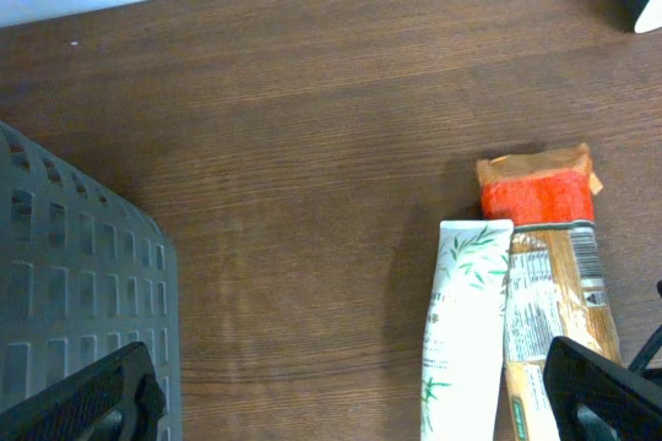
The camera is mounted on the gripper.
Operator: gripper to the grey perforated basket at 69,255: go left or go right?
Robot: Left, judging by the image.
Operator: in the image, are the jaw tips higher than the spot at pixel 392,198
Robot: No.
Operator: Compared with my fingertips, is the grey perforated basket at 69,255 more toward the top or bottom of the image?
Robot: The grey perforated basket at 69,255 is closer to the top edge than the fingertips.
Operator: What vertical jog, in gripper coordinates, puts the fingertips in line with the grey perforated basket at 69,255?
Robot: The gripper should go 4.0 cm down.
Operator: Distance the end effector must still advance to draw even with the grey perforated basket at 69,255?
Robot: 11.6 cm forward.
